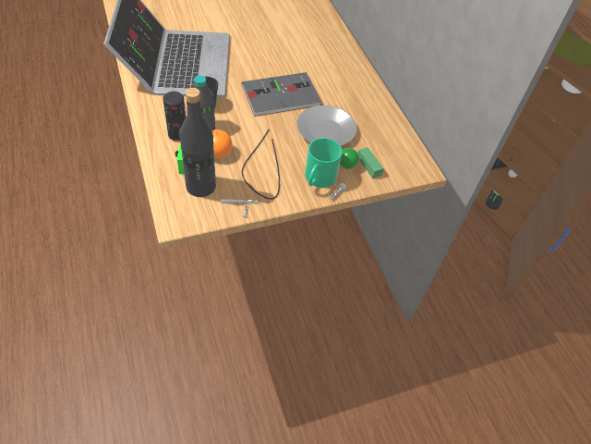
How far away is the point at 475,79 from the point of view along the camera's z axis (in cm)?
143.9

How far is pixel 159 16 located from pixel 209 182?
80.4cm

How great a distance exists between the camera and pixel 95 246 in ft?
7.494

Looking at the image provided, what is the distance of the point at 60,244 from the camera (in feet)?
7.468

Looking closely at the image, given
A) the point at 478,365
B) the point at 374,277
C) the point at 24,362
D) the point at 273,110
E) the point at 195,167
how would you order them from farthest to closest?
the point at 374,277, the point at 478,365, the point at 24,362, the point at 273,110, the point at 195,167

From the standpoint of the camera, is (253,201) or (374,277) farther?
(374,277)

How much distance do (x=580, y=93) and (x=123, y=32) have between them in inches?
66.77

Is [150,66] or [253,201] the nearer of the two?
[253,201]

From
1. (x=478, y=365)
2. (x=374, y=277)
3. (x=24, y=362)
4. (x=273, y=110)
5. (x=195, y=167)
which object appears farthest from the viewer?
(x=374, y=277)

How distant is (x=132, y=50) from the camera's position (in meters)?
1.550

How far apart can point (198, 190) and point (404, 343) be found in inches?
45.72

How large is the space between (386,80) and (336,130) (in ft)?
1.566

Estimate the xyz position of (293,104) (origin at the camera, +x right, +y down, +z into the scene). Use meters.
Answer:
(-0.007, -0.340, 1.588)

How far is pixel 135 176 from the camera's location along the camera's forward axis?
8.312 ft

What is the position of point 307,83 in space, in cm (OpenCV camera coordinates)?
(3.5, -41.8, 165.2)

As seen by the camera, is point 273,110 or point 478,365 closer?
point 273,110

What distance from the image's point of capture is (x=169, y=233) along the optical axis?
51.13 inches

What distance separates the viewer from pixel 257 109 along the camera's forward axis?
5.132 ft

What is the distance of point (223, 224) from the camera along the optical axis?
132.7cm

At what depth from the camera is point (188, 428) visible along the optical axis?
1869 mm

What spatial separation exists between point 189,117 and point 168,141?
0.307m

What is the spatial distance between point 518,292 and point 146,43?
1754mm

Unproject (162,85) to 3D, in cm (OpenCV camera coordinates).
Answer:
(-38.8, -39.9, 159.9)
